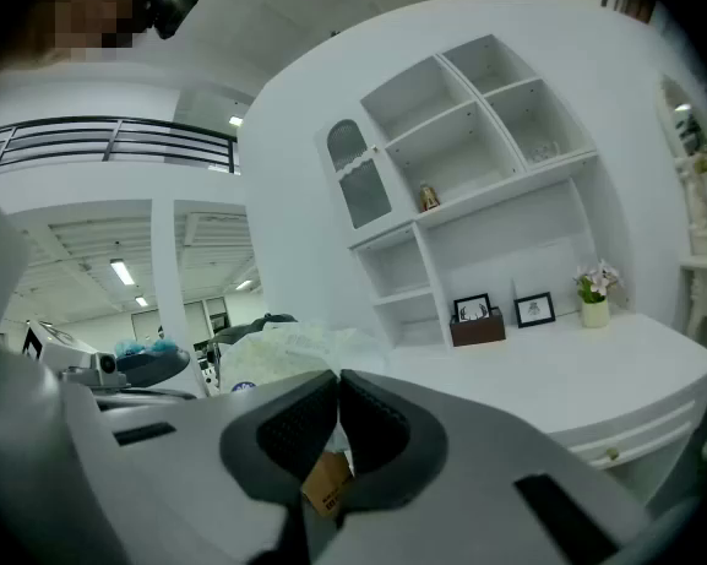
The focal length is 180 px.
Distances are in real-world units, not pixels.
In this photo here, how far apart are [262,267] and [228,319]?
17.084 feet

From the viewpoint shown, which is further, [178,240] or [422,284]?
[178,240]

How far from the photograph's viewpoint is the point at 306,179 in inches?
48.57

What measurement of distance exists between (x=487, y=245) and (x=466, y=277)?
0.540ft

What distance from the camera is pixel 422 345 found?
771 mm

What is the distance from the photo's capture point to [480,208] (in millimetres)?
673

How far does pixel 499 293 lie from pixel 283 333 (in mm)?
876

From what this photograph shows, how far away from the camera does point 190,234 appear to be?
1.98m

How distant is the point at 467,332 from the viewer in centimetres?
63.4

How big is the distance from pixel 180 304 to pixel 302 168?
1.48 meters

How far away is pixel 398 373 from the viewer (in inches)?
24.52

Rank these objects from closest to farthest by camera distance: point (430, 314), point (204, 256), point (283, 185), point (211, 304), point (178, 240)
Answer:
point (430, 314), point (283, 185), point (178, 240), point (204, 256), point (211, 304)

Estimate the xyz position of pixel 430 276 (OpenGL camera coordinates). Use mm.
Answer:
(270, 21, -625)

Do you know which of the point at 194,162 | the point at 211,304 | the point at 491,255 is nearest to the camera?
the point at 491,255

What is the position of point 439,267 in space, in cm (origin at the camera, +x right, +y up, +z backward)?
(39.9, 6.8, -82.3)

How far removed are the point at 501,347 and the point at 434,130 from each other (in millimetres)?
827

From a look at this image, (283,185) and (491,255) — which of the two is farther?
(283,185)

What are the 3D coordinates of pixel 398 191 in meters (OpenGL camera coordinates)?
(0.167, 0.329, -0.627)

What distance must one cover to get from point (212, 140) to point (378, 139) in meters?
2.79

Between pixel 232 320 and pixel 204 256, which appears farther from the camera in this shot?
pixel 232 320

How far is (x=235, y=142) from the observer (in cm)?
204.7

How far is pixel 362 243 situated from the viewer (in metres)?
0.76

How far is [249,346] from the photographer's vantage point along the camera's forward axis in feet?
0.43
